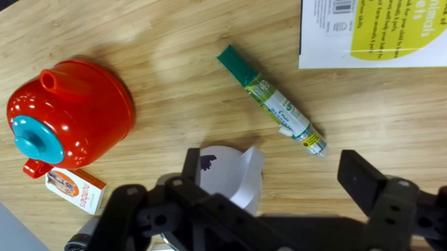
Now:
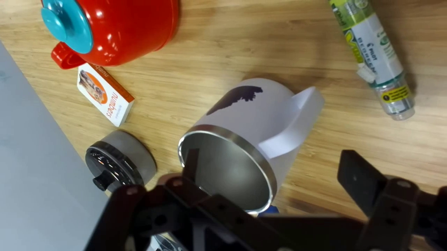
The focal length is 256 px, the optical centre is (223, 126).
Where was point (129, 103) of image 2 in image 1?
[101, 189]
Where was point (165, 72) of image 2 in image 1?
[131, 155]
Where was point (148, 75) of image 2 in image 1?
[115, 161]
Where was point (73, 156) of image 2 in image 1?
out of view
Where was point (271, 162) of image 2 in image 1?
hidden
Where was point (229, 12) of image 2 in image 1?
[175, 102]
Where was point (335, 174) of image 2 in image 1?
[296, 208]
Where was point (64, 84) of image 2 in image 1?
[30, 186]
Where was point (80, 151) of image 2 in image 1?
[56, 249]
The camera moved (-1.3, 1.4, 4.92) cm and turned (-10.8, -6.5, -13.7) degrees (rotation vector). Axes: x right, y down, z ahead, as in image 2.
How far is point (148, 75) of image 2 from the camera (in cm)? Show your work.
Same point in image 1: (115, 161)
Lens distortion: small
Without the rotation = (115, 161) rotated by (10.8, 6.5, 13.7) degrees = (148, 90)
Disparity in y = 90 − 75 = 15 px
Pixels from centre = 90 − 126 = -36 px
Depth = (focal length × move down − pixels from centre × move ahead) / disparity = (256 × 1.4 − (-36) × 4.92) / 15 = (358.4 − (-177.12)) / 15 = 535.52 / 15 = 35.7 cm
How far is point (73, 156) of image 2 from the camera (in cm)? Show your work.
Same point in image 1: out of view, so can't triangulate
Estimated depth ≈ 118.3 cm
